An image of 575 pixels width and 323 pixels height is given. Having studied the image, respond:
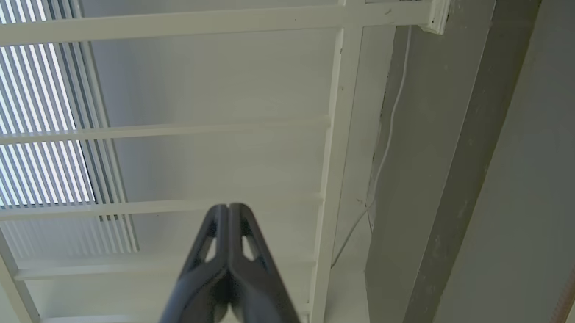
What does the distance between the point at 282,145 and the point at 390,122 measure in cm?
25.2

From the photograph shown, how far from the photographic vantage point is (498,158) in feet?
2.12

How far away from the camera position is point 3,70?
2.269ft

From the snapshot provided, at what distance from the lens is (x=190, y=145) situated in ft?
2.99

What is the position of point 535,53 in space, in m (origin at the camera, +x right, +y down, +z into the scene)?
(0.343, -0.151, 0.576)

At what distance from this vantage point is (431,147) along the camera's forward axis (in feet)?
2.40

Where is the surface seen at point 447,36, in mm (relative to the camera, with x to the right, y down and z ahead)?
(252, -200, 644)

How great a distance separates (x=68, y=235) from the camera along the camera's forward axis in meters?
0.93

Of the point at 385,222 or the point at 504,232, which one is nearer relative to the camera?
the point at 504,232

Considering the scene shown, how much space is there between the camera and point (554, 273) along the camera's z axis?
555mm

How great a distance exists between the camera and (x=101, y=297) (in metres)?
0.98

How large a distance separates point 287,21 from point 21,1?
1.782 feet

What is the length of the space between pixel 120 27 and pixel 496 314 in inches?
31.71

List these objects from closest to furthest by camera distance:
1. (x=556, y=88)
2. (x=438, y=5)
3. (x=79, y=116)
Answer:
(x=556, y=88)
(x=438, y=5)
(x=79, y=116)

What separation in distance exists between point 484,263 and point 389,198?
217mm

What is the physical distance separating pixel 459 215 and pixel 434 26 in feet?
1.13

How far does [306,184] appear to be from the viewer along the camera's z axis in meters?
0.97

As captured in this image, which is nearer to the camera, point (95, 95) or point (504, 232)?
point (504, 232)

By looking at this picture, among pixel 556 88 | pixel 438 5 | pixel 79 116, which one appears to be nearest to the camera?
pixel 556 88

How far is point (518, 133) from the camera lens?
24.01 inches

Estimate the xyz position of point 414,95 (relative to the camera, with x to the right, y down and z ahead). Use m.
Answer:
(0.231, -0.122, 0.734)

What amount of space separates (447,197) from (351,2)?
397 millimetres

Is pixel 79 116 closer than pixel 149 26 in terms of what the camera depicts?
No
